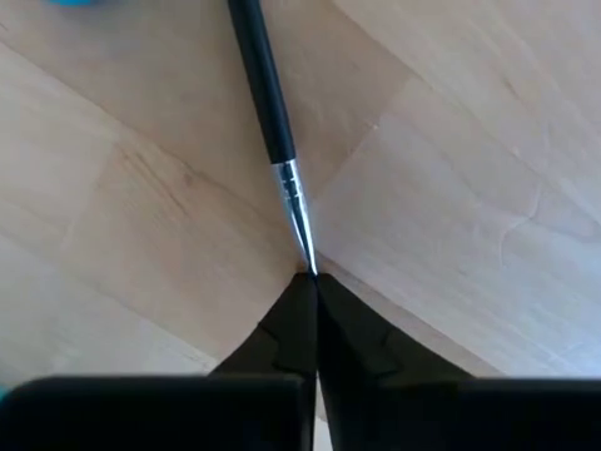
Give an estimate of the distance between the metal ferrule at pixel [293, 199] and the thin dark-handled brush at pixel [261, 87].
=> approx 2.6 centimetres
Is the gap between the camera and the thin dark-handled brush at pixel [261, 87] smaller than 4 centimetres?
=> No
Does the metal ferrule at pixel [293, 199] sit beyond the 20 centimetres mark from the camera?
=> No
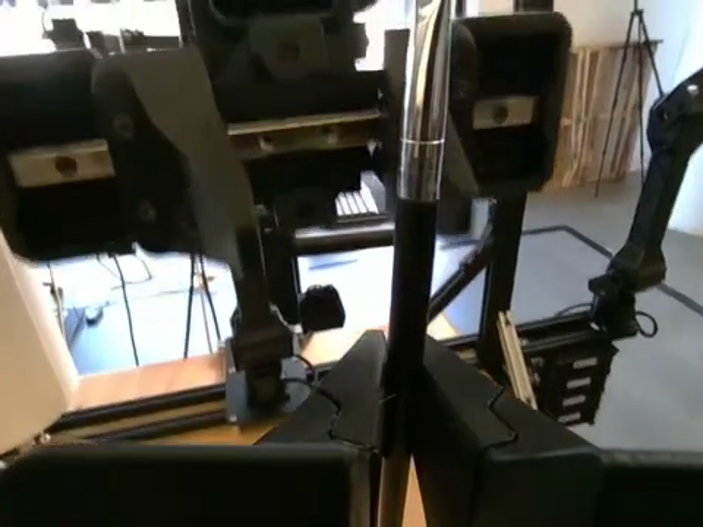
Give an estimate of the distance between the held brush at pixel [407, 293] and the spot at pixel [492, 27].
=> approx 10.8 centimetres
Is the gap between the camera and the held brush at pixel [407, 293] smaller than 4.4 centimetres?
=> No
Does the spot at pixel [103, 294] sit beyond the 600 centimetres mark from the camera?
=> No
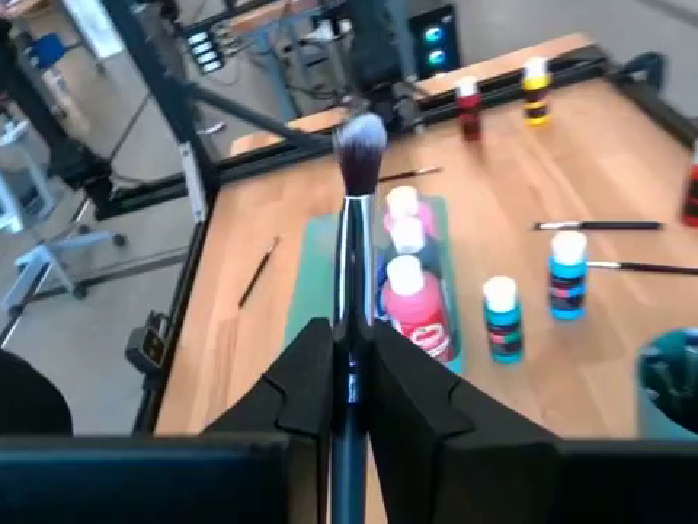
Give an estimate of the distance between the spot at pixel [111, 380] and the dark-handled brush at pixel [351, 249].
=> approx 201.8 centimetres
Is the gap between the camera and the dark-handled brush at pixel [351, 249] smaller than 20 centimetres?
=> Yes
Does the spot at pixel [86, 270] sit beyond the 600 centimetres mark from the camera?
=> No
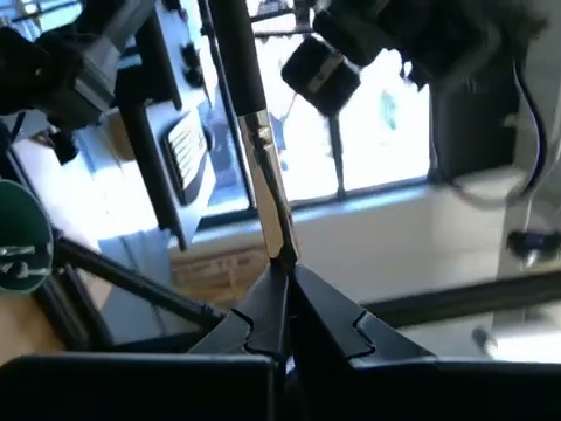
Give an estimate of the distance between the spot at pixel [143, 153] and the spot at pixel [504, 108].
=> approx 303.3 centimetres
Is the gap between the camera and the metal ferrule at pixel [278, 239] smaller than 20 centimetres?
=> Yes
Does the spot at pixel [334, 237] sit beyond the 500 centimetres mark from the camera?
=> No
